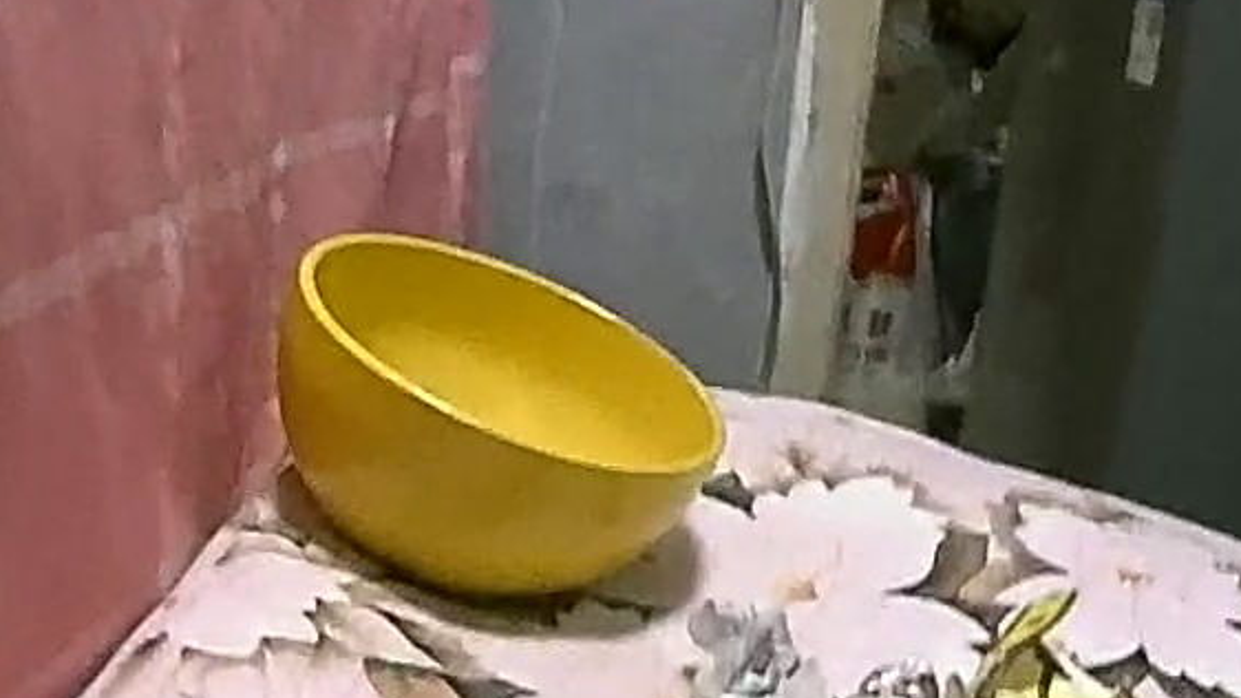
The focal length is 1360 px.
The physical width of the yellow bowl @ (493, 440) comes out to 12 centimeters.
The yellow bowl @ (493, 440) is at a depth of 35 centimeters.
